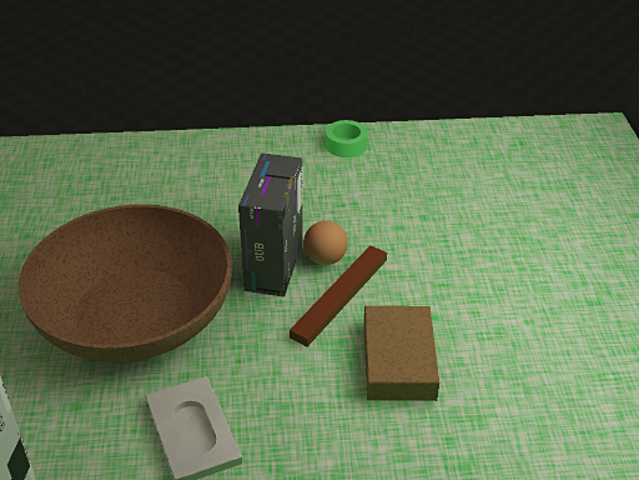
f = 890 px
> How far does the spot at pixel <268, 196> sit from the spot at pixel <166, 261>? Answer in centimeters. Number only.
13.9
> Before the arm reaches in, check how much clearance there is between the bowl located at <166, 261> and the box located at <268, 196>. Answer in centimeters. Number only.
1.1
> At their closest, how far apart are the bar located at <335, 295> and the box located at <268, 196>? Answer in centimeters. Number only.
3.3
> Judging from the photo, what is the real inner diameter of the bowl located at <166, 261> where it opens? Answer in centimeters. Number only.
17.6
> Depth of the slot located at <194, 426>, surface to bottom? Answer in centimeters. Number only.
0.7
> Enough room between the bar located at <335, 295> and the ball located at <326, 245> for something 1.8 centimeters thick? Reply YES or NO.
NO
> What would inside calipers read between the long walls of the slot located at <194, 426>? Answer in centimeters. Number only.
2.7
